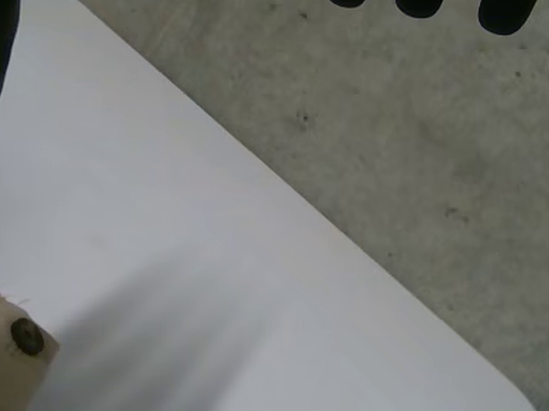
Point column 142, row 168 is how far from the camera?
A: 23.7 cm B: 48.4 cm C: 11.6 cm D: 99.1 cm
B
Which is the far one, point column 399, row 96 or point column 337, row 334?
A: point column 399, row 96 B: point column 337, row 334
A
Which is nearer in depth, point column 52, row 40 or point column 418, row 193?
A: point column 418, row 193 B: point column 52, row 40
B
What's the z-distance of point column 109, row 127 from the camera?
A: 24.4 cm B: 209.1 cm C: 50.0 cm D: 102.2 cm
C
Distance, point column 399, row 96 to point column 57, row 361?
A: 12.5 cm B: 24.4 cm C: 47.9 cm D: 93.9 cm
C
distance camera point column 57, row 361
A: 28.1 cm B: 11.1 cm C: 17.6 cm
A
